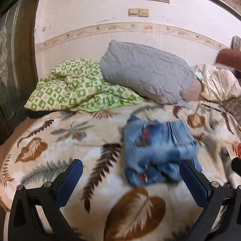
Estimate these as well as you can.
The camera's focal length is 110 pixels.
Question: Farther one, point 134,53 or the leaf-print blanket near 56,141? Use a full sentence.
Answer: Of the two, point 134,53 and the leaf-print blanket near 56,141, the farther is point 134,53.

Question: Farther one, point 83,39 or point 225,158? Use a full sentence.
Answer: Of the two, point 83,39 and point 225,158, the farther is point 83,39.

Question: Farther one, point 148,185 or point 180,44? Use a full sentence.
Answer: Of the two, point 148,185 and point 180,44, the farther is point 180,44.

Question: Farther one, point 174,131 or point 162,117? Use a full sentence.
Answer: Of the two, point 174,131 and point 162,117, the farther is point 162,117.

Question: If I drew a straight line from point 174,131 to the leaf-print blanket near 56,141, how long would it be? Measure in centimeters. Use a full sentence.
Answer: The distance from point 174,131 to the leaf-print blanket near 56,141 is 38.3 centimetres.

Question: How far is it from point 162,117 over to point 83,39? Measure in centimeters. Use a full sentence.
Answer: distance from point 162,117 to point 83,39 is roughly 93.0 centimetres

